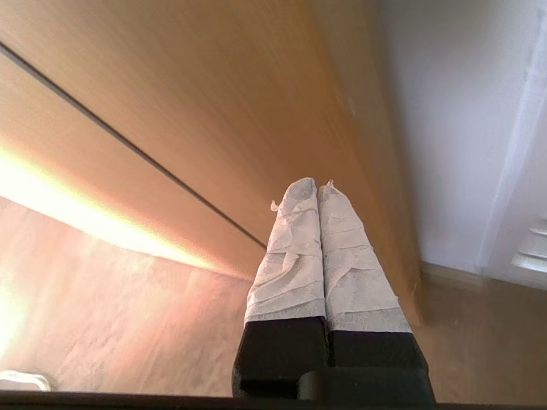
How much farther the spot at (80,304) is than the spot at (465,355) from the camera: 40.4 cm.
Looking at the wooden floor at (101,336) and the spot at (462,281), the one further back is the wooden floor at (101,336).
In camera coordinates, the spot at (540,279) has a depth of 64.6 cm.
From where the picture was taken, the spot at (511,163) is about 34.1 cm away.
